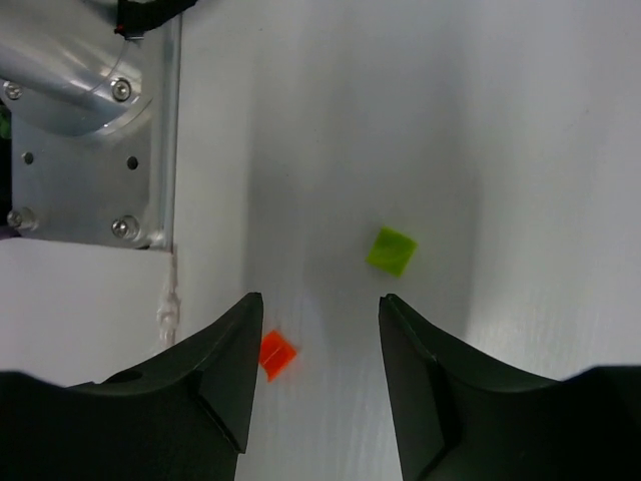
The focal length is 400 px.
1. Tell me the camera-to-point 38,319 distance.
About 200 mm.
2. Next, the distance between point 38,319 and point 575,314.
About 250 mm.
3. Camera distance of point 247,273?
About 181 mm.
